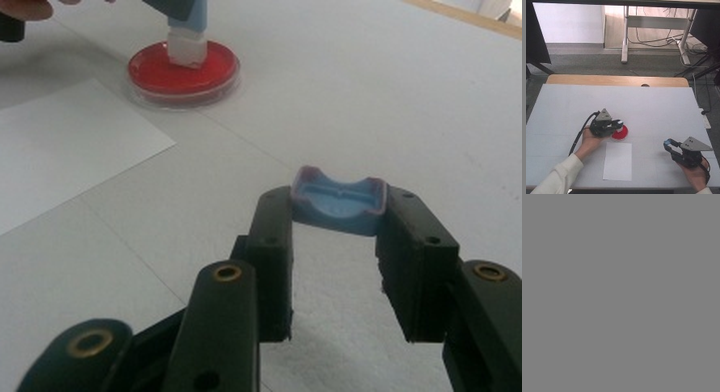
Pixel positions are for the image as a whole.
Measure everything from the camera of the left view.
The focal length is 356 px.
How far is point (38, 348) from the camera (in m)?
0.132
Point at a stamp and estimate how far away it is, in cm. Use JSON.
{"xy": [188, 33], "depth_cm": 23.3}
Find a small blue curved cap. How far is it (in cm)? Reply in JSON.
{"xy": [338, 199], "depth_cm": 8.2}
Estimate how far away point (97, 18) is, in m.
0.330
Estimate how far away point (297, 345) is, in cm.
13.9
